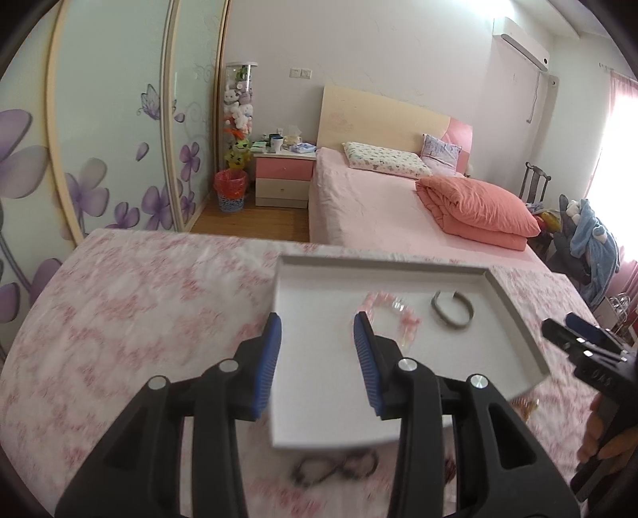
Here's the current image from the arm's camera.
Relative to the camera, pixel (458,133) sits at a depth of 1815 millimetres.
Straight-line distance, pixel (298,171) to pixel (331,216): 838 millimetres.
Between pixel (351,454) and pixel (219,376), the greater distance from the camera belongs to pixel (351,454).
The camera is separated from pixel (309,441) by 156 millimetres.
